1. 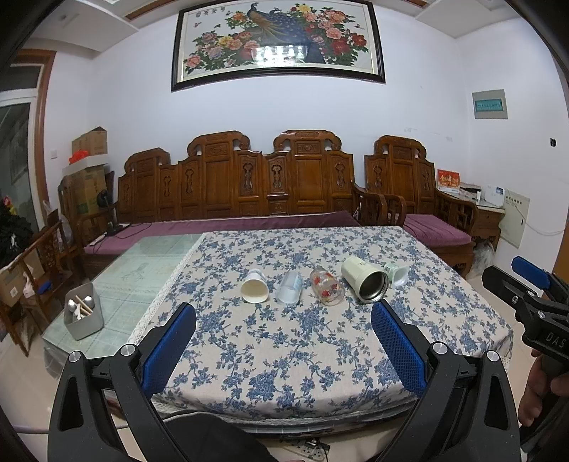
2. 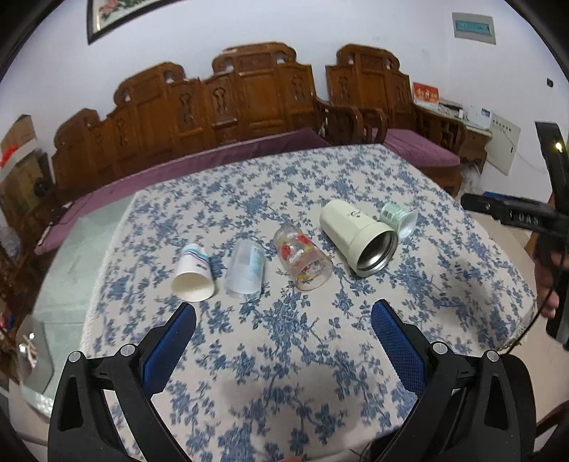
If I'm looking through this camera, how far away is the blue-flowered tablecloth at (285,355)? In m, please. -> It's roughly 0.27 meters from the lens.
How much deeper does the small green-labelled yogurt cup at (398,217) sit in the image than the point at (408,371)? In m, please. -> Just about 0.31 meters.
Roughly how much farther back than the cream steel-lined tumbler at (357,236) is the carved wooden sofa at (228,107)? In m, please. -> That's about 0.82 meters.
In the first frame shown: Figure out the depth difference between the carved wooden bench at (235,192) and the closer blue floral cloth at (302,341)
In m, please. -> Something like 1.22 meters.
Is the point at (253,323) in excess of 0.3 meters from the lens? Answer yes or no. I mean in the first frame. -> Yes
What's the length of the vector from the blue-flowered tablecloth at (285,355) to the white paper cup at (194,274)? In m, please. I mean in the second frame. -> Close to 0.18 meters.
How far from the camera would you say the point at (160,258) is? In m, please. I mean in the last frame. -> Somewhere near 0.42 meters.
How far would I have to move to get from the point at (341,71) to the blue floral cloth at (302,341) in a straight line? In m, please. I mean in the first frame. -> They're about 1.90 meters apart.
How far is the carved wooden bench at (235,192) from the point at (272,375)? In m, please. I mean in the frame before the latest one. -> It comes to 1.49 meters.
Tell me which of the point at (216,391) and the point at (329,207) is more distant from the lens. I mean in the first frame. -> The point at (329,207) is deeper.
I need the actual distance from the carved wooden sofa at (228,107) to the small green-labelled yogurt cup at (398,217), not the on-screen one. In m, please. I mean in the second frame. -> Best guess: 1.23 meters.
